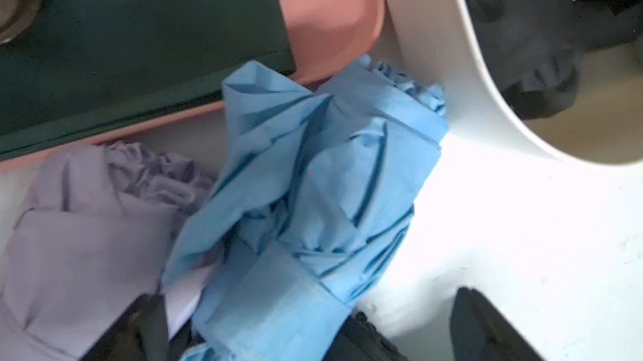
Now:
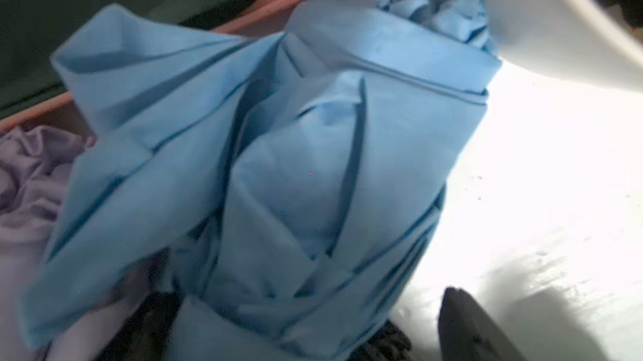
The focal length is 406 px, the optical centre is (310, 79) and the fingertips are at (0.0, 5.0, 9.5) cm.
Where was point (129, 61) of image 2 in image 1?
[259, 91]
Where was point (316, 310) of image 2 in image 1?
[342, 264]
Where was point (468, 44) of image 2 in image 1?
[436, 113]
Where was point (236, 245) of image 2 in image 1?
[302, 214]
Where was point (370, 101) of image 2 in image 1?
[389, 135]
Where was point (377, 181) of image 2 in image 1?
[387, 184]
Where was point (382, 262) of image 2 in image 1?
[381, 239]
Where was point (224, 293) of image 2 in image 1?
[290, 245]
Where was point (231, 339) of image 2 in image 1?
[293, 273]
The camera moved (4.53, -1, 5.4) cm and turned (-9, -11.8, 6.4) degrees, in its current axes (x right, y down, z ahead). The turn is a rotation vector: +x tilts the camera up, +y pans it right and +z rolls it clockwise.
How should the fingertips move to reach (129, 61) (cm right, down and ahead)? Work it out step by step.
In image 1: (259, 91)
Lens distortion: small
With the camera's turn undone = (259, 91) rotated by (9, 11.8, -6.4) degrees = (341, 28)
Parallax in x = 341 - 129 = 212 px
Pixels from centre = 341 - 310 = 31 px
Depth = (focal length · move right - pixels from centre · move ahead) / parallax = (406 · 4.53 - 31 · 5.4) / 212 = (1839.18 - 167.4) / 212 = 1671.78 / 212 = 7.9 cm
Right of the camera = (x - centre x) · depth / focal length = (129 - 310) · 7.9 / 406 = -3.5 cm
Down from the camera = (y - centre y) · depth / focal length = (61 - 79) · 7.9 / 406 = -0.4 cm
Offset = (right, down, depth) - fingertips = (-3.5, -0.4, 7.9) - (0.0, 5.0, 9.5) = (-3.5, -5.4, -1.6) cm
Between the fingers? no
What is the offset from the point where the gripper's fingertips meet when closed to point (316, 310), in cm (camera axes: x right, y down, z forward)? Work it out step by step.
In image 1: (342, 264)
Lens distortion: small
With the camera's turn undone = (342, 264) rotated by (9, 11.8, -6.4) degrees = (441, 188)
Parallax in x = 441 - 316 = 125 px
Pixels from centre = 441 - 310 = 131 px
Depth = (focal length · move right - pixels from centre · move ahead) / parallax = (406 · 4.53 - 131 · 5.4) / 125 = (1839.18 - 707.4) / 125 = 1131.78 / 125 = 9.1 cm
Right of the camera ≈ 0.1 cm
Down from the camera ≈ 4.8 cm
Offset = (right, down, depth) - fingertips = (0.1, 4.8, 9.1) - (0.0, 5.0, 9.5) = (0.1, -0.2, -0.4) cm
Between the fingers? yes
